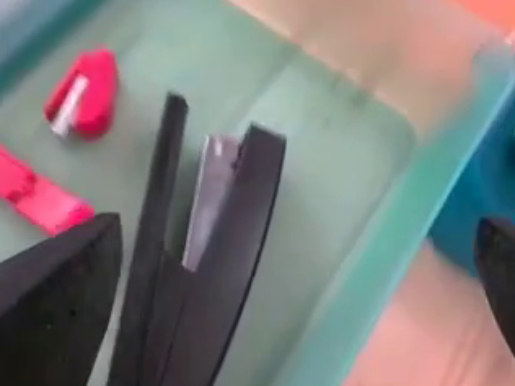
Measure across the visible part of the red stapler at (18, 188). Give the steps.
Actual size ~ 1.6 cm
Edge pixels: (9, 203), (32, 169)
Size in pixels = sqrt((32 - 9)**2 + (203 - 169)**2) = 41 px
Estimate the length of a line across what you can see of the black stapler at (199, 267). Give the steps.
Actual size ~ 4.3 cm
Edge pixels: (135, 253), (251, 279)
Size in pixels = sqrt((251 - 135)**2 + (279 - 253)**2) = 119 px
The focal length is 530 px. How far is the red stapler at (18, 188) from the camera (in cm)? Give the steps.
Depth = focal length * actual size / size in pixels = 530 * 1.6 / 41 = 20.7 cm
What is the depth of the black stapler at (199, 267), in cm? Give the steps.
Depth = focal length * actual size / size in pixels = 530 * 4.3 / 119 = 19.2 cm
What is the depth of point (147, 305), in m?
0.18
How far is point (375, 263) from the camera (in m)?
0.21
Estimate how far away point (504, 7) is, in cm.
21.4
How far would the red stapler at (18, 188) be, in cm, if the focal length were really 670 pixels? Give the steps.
Depth = focal length * actual size / size in pixels = 670 * 1.6 / 41 = 26.1 cm
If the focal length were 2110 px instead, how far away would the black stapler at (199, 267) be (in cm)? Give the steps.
Depth = focal length * actual size / size in pixels = 2110 * 4.3 / 119 = 76.2 cm
